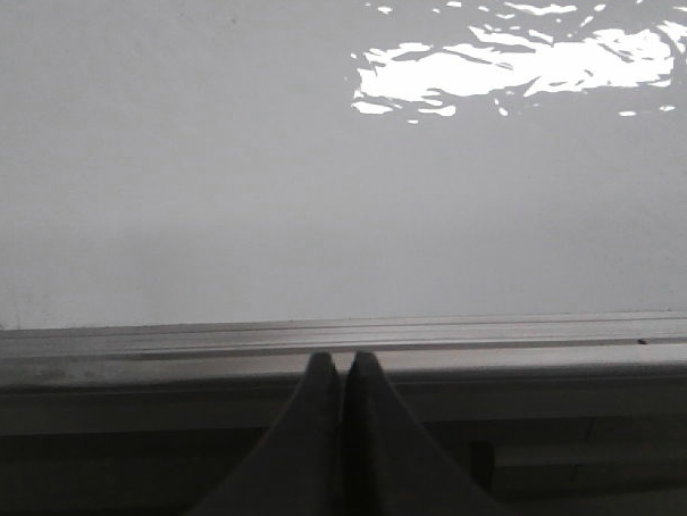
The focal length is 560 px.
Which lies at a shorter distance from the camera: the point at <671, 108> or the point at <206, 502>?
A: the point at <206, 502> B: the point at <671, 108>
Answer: A: the point at <206, 502>
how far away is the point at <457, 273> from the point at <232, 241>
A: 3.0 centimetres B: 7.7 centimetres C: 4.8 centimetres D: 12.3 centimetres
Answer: B: 7.7 centimetres
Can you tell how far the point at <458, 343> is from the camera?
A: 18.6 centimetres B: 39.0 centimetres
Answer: A: 18.6 centimetres
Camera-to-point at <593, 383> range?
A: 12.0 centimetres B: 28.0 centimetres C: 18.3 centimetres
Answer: C: 18.3 centimetres
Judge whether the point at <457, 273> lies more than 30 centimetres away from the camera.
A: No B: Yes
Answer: A: No
